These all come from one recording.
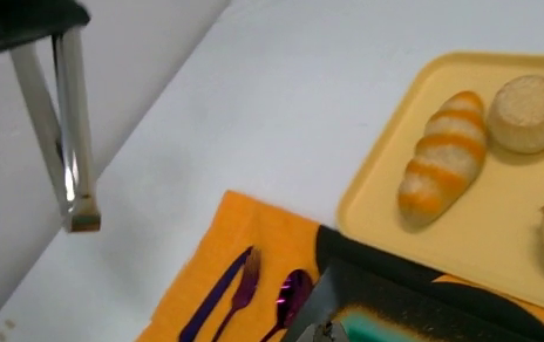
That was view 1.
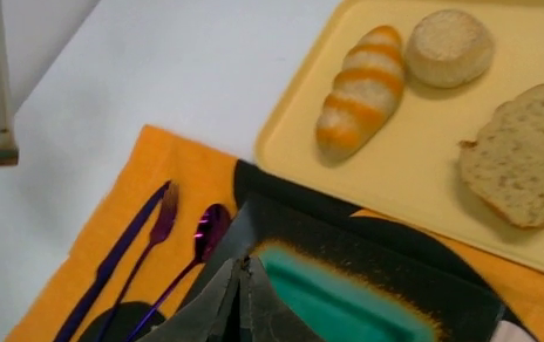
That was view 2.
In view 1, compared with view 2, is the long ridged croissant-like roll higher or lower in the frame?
lower

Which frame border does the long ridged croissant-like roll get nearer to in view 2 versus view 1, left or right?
left

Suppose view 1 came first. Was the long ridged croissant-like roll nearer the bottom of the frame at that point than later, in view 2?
yes

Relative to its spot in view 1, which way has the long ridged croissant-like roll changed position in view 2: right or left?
left

